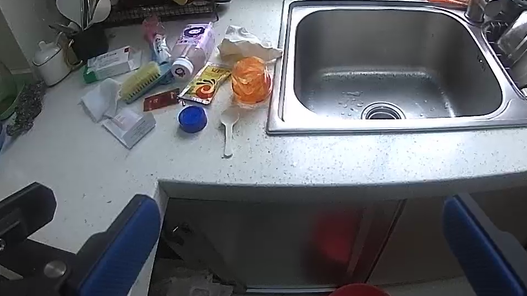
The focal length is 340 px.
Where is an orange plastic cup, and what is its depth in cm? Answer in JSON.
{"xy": [252, 80], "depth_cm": 49.3}
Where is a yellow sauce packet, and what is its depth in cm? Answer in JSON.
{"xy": [205, 85], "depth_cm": 55.3}
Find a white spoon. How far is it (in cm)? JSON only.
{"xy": [228, 123], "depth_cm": 49.0}
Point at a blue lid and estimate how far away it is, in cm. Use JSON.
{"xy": [191, 119], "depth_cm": 48.6}
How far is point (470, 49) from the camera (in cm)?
66.5
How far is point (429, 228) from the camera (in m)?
0.595
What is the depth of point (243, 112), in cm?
51.6
